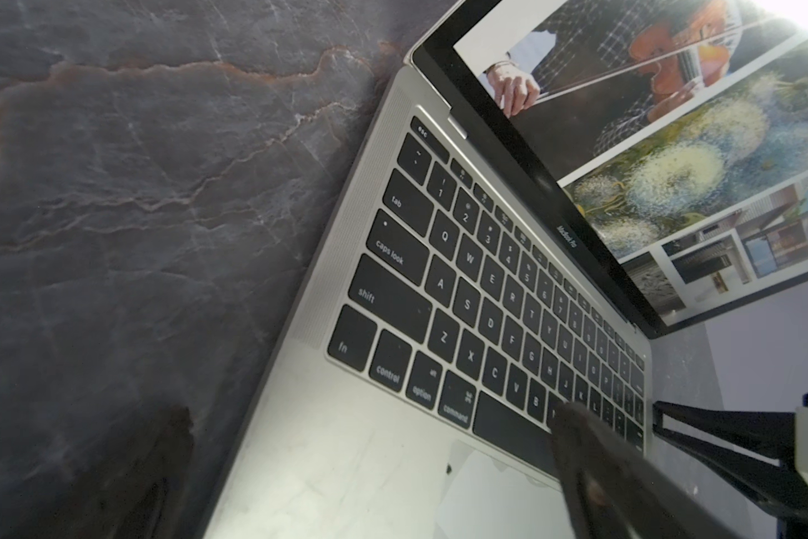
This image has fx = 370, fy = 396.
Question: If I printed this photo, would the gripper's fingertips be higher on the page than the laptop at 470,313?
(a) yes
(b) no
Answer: (b) no

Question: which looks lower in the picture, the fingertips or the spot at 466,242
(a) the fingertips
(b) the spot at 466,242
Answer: (a) the fingertips

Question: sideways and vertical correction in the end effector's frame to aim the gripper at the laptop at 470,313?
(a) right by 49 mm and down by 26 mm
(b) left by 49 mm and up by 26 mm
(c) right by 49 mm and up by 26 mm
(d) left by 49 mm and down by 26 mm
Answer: (a) right by 49 mm and down by 26 mm

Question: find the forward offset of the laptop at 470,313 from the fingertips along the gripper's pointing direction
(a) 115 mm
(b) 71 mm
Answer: (b) 71 mm

